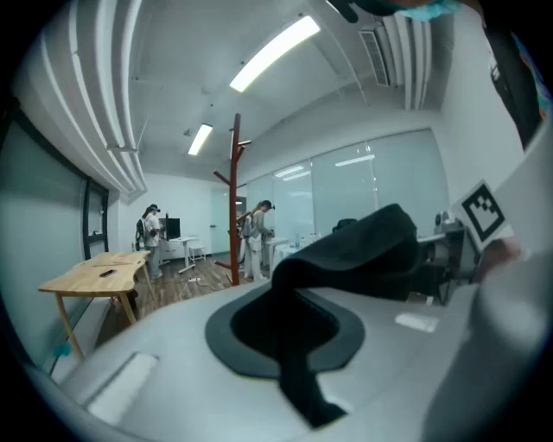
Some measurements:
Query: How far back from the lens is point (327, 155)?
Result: By my estimate, point (327, 155) is 2.41m from the camera.
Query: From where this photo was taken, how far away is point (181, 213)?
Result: Relative to the camera, point (181, 213) sits at a depth of 3.55m.
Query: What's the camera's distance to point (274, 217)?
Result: Point (274, 217) appears at a camera distance of 3.34m.
